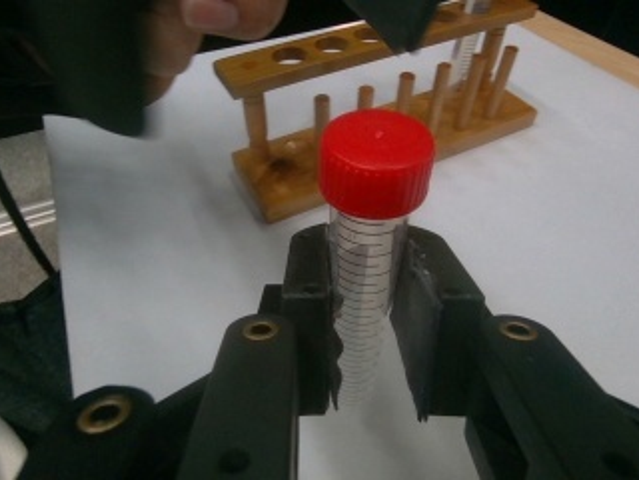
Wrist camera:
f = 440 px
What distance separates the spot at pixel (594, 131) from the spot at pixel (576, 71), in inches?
4.1

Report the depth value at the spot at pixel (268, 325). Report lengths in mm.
71

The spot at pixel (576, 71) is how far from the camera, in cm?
42.1

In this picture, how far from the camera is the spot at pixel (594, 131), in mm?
354

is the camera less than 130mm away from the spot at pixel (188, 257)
no

